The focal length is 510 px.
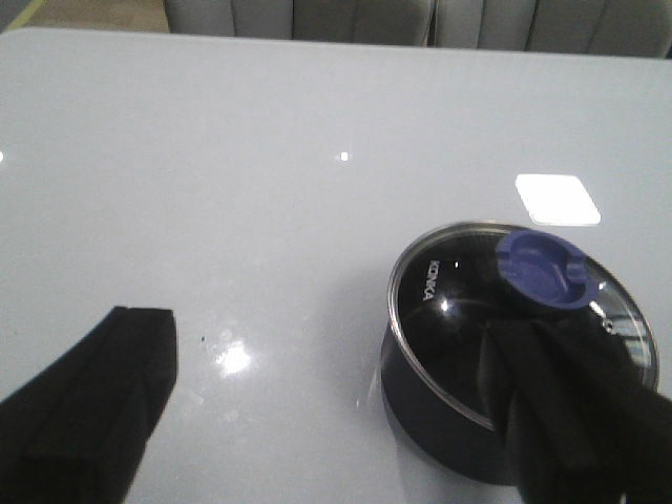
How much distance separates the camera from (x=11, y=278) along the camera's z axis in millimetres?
434

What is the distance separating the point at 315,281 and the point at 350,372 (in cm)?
9.2

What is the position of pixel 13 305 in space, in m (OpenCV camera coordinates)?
(-0.259, 0.061, 0.416)

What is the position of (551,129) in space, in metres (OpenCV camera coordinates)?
(0.279, -0.129, 0.673)

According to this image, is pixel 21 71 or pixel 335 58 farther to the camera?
pixel 335 58

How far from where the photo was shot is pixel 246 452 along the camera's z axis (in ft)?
1.144

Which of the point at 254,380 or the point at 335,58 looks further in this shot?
the point at 335,58

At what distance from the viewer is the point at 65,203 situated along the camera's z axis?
19.76 inches

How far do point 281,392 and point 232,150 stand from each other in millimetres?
301

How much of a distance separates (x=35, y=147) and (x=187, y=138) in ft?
0.514

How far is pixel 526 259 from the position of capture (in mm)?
314

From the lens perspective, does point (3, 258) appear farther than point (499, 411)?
Yes

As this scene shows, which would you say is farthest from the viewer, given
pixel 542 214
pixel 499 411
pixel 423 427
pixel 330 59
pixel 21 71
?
pixel 330 59

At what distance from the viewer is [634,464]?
71 millimetres

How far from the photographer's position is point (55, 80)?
651 millimetres

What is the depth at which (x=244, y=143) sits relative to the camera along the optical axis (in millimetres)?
595

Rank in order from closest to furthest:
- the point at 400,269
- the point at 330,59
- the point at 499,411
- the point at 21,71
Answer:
1. the point at 499,411
2. the point at 400,269
3. the point at 21,71
4. the point at 330,59

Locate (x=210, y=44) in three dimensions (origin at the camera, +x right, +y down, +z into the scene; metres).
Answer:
(-0.185, -0.270, 0.758)

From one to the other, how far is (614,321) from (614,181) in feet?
1.050

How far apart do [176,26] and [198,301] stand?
663 millimetres

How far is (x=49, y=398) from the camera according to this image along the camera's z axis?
3.12 inches

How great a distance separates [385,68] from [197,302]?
1.559 ft

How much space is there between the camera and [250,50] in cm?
75.6
